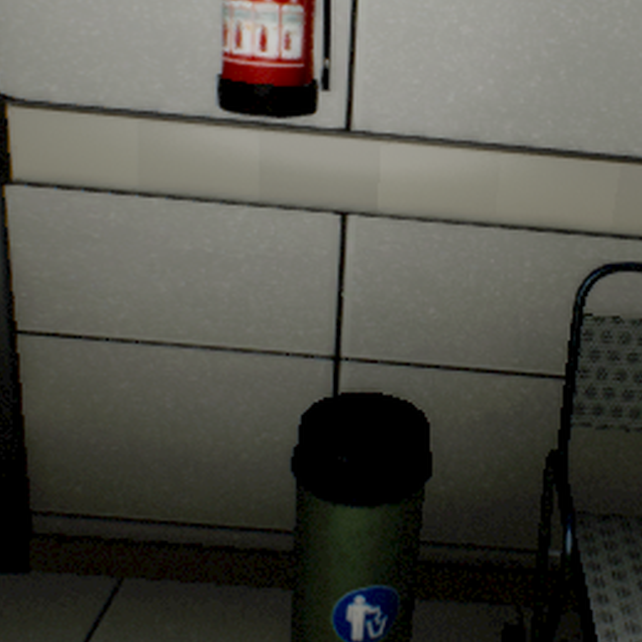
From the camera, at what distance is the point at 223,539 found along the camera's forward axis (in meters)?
2.14

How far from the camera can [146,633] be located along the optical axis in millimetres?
2038

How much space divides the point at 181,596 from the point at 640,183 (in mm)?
1492

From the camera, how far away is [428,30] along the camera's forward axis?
1548mm

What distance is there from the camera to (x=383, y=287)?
1.79 m

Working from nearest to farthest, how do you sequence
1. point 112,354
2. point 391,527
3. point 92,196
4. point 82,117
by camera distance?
point 391,527, point 82,117, point 92,196, point 112,354

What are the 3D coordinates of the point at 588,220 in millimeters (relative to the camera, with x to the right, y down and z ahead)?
(574, -213, 1597)

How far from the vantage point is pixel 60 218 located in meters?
1.86

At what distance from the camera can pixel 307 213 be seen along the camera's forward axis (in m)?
1.75

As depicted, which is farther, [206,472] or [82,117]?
[206,472]

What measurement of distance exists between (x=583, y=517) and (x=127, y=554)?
3.79 ft

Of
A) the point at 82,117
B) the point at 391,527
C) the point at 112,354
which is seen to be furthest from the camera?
the point at 112,354

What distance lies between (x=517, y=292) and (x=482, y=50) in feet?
1.78

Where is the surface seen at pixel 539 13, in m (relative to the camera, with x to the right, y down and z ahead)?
(0.44, -0.62, 1.49)

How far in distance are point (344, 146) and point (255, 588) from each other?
117 centimetres

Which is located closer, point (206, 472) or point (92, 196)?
point (92, 196)

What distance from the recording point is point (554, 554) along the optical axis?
5.12 ft

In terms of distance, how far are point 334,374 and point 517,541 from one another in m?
0.64

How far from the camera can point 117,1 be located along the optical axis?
1640 mm

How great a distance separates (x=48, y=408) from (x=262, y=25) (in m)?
1.10

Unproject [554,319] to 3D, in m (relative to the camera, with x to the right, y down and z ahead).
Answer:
(0.54, 0.00, 1.75)

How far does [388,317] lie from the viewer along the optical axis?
182cm

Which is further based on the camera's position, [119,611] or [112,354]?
[119,611]
